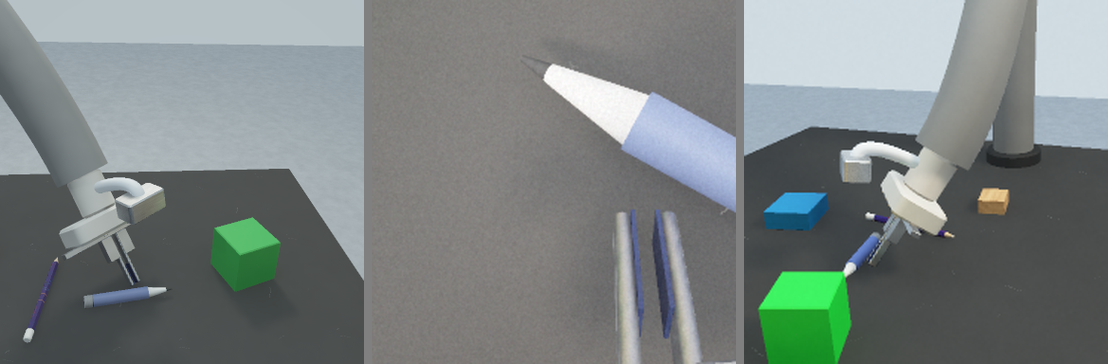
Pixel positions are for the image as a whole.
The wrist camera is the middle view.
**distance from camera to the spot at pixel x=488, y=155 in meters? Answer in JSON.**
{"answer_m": 0.110}

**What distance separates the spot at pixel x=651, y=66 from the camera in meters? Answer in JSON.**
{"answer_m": 0.105}

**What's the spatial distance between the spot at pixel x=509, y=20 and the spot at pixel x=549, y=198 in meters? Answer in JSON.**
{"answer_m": 0.043}

